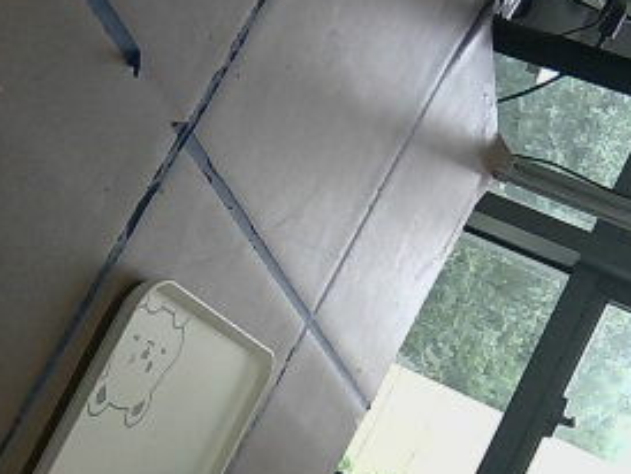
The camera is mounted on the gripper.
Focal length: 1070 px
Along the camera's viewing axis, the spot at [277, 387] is 102.9 cm out.
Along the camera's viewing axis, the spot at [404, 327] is 139.9 cm out.
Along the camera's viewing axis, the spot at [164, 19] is 60.6 cm out.
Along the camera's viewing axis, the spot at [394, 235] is 119.3 cm out.
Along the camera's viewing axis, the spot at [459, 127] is 125.4 cm out.
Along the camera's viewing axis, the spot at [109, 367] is 70.4 cm out.
